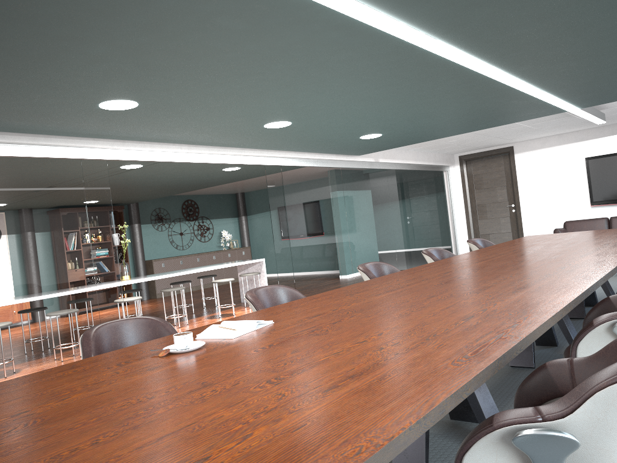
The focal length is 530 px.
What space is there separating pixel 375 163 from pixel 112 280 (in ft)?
15.4

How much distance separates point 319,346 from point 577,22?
245cm

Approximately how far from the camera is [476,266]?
3492 mm

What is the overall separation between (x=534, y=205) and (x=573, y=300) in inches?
323

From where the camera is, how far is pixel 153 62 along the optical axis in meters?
2.79

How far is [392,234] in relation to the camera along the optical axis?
8.40 meters

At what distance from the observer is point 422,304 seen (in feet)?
7.29

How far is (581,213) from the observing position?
908 cm

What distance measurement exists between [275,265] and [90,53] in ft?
36.3

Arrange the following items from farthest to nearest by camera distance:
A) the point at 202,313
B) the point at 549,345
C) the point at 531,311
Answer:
the point at 202,313, the point at 549,345, the point at 531,311

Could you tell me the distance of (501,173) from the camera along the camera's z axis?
990 centimetres

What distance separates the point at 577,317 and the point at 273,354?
158 inches

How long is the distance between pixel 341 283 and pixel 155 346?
5.34 meters

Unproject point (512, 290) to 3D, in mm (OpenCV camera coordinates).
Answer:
(887, 255, 2323)

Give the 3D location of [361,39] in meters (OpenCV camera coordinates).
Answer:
(0.28, -1.01, 2.81)

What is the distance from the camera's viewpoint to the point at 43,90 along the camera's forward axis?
304cm

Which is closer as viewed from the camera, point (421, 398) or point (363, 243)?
point (421, 398)

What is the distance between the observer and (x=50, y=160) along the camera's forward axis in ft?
13.9

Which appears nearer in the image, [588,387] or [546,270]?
[588,387]

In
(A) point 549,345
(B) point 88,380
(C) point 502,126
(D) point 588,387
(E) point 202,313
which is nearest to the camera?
(D) point 588,387

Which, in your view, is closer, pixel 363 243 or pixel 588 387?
pixel 588 387

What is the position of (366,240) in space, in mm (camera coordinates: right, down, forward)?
(848, 127, 7797)

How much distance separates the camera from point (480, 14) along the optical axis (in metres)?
2.65
